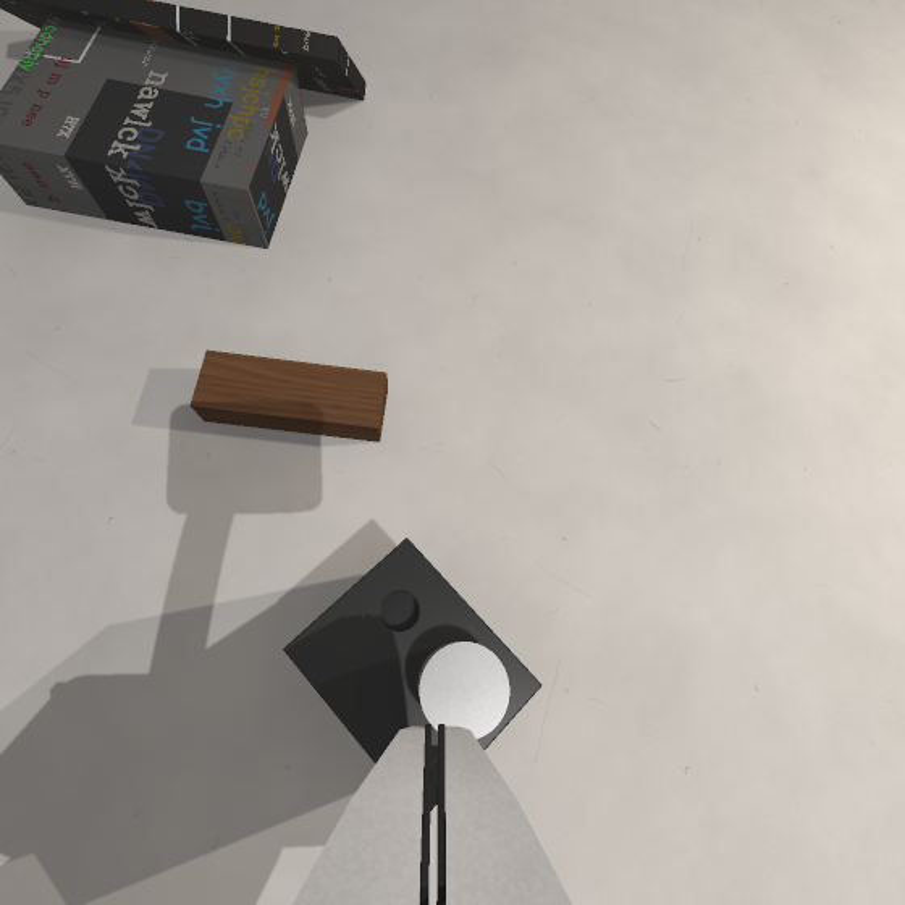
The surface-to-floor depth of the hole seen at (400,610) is 0.8 centimetres.
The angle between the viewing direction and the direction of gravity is 21 deg.
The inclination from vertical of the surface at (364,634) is 90 deg.
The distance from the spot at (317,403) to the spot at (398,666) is 12.3 centimetres.
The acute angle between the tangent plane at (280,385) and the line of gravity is 90 deg.
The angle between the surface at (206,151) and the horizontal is 0 deg.
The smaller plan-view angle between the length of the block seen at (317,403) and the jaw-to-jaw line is 5 deg.
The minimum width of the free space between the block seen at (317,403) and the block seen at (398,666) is 5.9 centimetres.
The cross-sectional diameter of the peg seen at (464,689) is 2.4 centimetres.
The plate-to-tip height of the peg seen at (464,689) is 1.7 centimetres.
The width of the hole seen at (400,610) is 1.2 centimetres.
